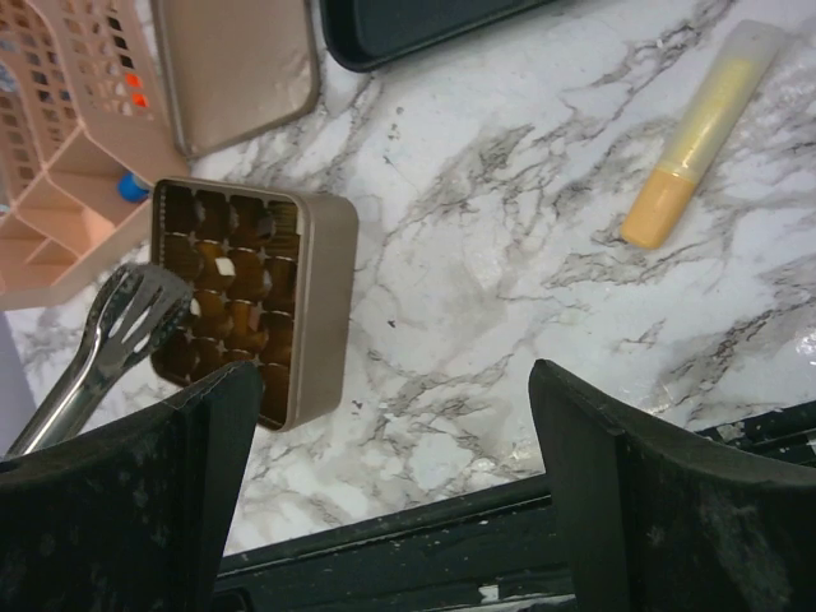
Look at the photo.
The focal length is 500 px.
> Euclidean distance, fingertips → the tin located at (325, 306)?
0.238 metres.
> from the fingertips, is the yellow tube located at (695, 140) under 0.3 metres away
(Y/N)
Y.
